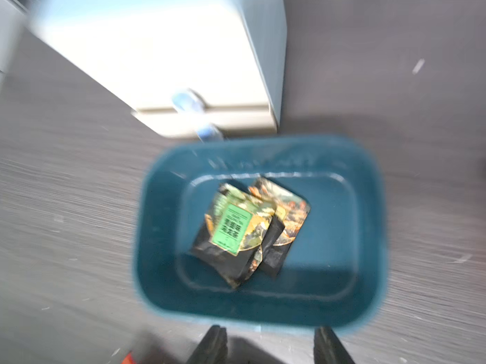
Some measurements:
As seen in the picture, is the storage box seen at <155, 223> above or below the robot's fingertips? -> above
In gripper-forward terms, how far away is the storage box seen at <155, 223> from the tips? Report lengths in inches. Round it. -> 6in
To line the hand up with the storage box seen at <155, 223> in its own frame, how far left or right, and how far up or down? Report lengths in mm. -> left 136mm / down 48mm
